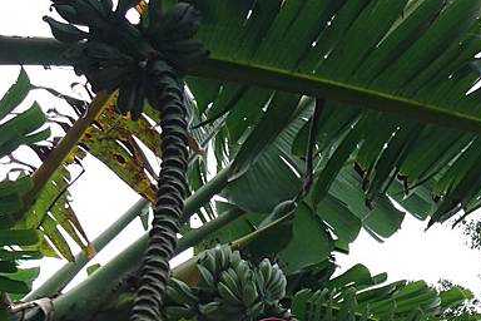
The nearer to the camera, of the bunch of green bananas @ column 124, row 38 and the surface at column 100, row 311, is the bunch of green bananas @ column 124, row 38.
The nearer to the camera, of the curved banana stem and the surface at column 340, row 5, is the curved banana stem.
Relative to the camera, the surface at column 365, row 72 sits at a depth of 3.22 m.
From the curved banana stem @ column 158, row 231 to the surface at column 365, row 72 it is 0.91 m.
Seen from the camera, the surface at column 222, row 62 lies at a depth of 3.18 m.
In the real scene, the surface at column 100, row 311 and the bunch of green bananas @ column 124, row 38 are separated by 0.95 m, point to point.
